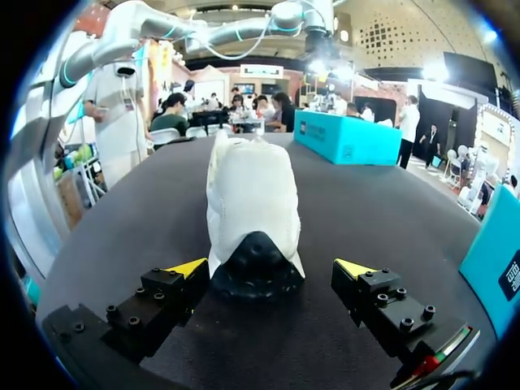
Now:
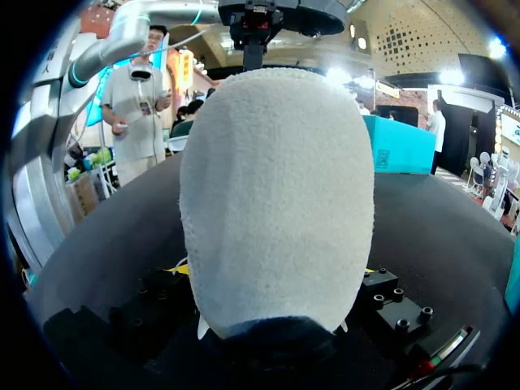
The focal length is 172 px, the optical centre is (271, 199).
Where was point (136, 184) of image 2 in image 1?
[127, 182]
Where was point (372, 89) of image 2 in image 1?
[350, 81]
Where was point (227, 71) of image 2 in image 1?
[205, 61]
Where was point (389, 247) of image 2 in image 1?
[342, 223]
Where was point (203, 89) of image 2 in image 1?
[180, 80]
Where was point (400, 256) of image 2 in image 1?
[350, 229]
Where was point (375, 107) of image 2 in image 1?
[352, 99]
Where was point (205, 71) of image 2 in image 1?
[183, 62]
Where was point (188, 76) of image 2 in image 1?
[166, 68]
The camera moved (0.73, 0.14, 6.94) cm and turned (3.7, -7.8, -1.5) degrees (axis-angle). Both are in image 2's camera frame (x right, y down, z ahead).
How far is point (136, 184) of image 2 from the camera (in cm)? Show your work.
In image 1: (127, 182)
Lens distortion: too large to triangulate
Estimated depth ≈ 33.4 cm
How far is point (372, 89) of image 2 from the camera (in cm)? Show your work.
In image 1: (350, 81)
Lens distortion: too large to triangulate
Estimated depth ≈ 387.0 cm
